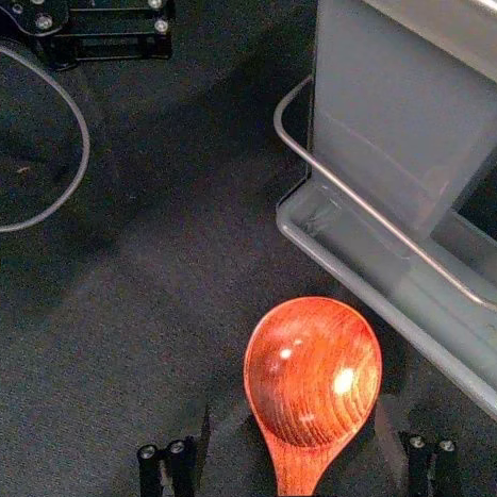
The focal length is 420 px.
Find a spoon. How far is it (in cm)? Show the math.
Pixel: (313, 353)
Edges: (290, 300), (338, 452)
Apparent size = √((338 − 290)² + (452 − 300)²) = 159 px
True size ≈ 6.9 cm
Distance from the camera = focal length × true size / apparent size = 420 × 6.9 / 159 = 18.2 cm
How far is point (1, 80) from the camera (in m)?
0.286
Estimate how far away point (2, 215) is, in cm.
24.9
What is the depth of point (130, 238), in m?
0.239
